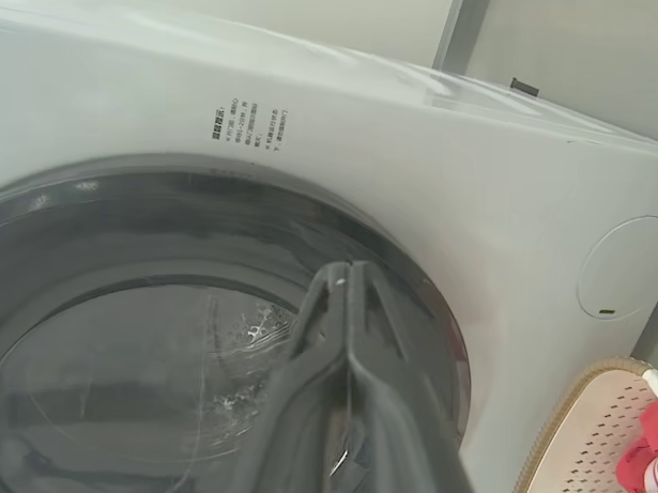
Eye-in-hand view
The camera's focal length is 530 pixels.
Length of the straight line joining the spot at pixel x=134, y=187 and the spot at pixel x=144, y=415 in centimeters? Roughly is fine. Don't use digits.
Answer:
Twenty-four centimetres.
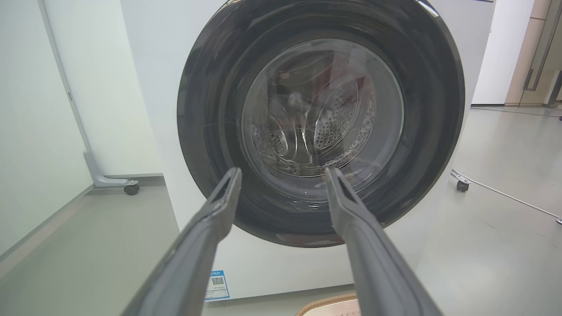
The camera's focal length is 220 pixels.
Length of the straight line joining the spot at pixel x=329, y=107 and the spot at pixel x=323, y=217 in centimeters? Roughly is fine. Don't use digits.
Answer:
Twenty-two centimetres.
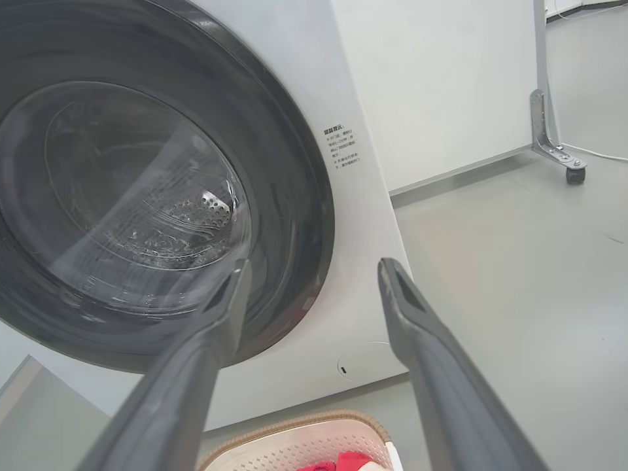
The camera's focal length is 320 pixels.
Length of the straight line joining the spot at pixel x=97, y=112 and the spot at pixel x=238, y=155 in centimeters? Roughly is fine. Don't use digits.
Answer:
Sixteen centimetres.
